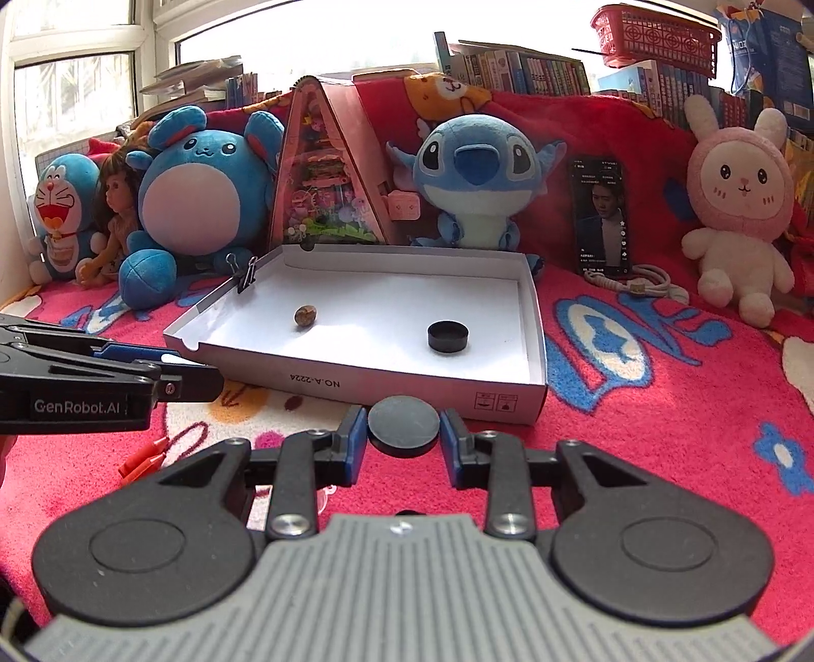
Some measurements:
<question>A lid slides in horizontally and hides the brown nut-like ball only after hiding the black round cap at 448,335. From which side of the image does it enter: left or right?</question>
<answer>right</answer>
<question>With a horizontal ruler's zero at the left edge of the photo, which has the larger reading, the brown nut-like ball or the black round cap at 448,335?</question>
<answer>the black round cap</answer>
